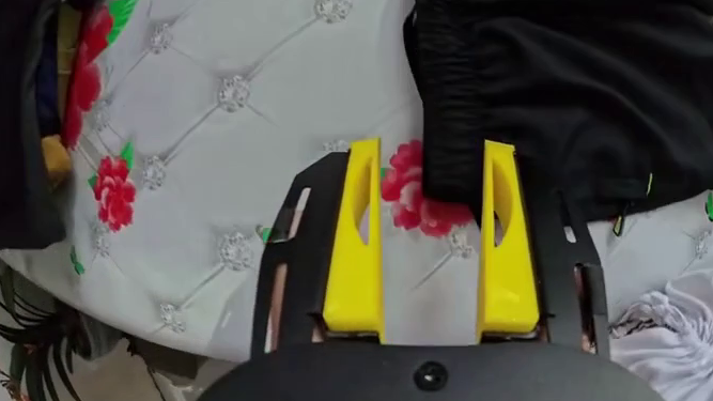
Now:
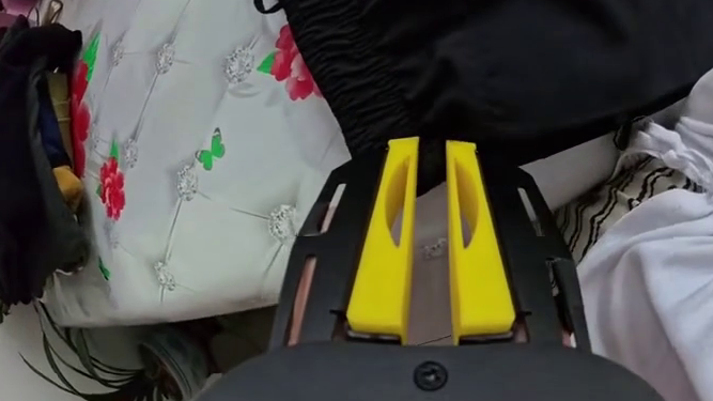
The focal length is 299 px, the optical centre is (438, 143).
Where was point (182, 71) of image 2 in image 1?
[256, 124]
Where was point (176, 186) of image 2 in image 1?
[220, 248]
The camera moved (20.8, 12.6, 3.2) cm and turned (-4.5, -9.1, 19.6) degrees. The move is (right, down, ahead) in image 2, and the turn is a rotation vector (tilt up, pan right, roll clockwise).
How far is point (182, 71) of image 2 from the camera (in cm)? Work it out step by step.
Match in image 1: (256, 124)
Lens distortion: too large to triangulate
Estimated depth ≈ 34.4 cm
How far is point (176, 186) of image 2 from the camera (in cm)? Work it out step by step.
Match in image 1: (220, 248)
Lens distortion: too large to triangulate
Estimated depth ≈ 33.5 cm
